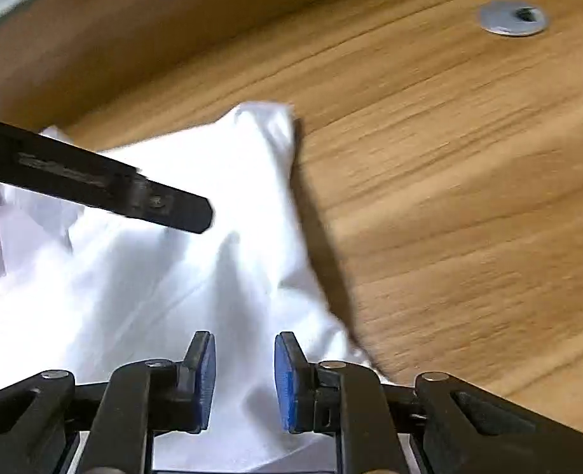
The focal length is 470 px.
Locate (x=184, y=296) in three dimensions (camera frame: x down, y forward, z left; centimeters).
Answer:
(3.0, 23.4, 5.4)

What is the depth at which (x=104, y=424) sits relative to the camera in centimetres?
6.8

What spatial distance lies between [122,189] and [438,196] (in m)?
0.16

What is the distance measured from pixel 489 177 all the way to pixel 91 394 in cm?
22.4

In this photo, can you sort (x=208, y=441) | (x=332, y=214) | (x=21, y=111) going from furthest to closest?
1. (x=21, y=111)
2. (x=332, y=214)
3. (x=208, y=441)

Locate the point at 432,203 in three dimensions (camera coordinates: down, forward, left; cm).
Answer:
(-1.8, 24.2, -7.5)

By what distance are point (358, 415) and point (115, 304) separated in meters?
0.20

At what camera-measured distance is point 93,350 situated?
0.754ft

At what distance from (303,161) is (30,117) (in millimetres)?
307

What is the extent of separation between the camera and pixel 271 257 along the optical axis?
22.2cm

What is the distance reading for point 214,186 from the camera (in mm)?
273

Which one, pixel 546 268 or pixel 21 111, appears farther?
pixel 21 111

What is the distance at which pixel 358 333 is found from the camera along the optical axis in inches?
8.35

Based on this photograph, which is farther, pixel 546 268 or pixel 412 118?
pixel 412 118

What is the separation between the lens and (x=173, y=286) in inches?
9.43

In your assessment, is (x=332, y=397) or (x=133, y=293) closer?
(x=332, y=397)

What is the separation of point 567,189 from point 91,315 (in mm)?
267

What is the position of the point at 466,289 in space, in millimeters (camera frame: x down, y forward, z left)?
(24, 208, -82)

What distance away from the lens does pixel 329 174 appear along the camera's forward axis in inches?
10.96

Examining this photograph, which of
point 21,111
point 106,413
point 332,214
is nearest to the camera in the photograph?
point 106,413

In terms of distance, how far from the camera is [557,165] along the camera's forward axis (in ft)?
0.75

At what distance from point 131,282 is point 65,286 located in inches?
1.87

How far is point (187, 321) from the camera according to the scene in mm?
224
